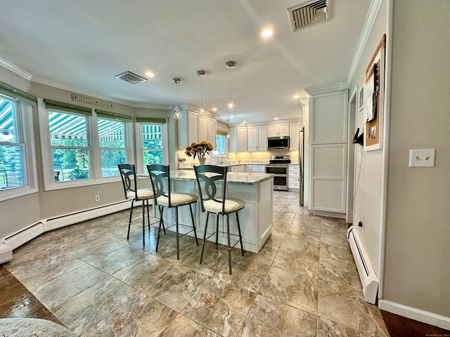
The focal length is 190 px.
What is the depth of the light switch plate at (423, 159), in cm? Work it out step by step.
Endpoints: (409, 158), (435, 158)
True span ≈ 17.5 cm
Apparent span = 435 - 409 = 26 px
Distance = focal length × true span / apparent span = 190 × 17.5 / 26 = 127.9 cm
